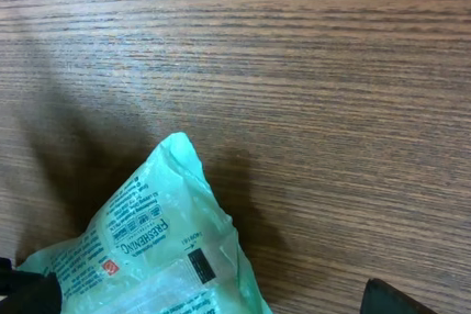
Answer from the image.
Seen from my wrist camera, is the green packet at (164, 303) above or below my line, and how far in centimetres? Round it.
Answer: Down by 3 cm.
You're trying to reach the green packet at (164, 303). Move left or right?
Answer: Left.
If the gripper moves 1 cm in the direction it points, is it still short of the green packet at (164, 303), or not? True or false?
Answer: True.
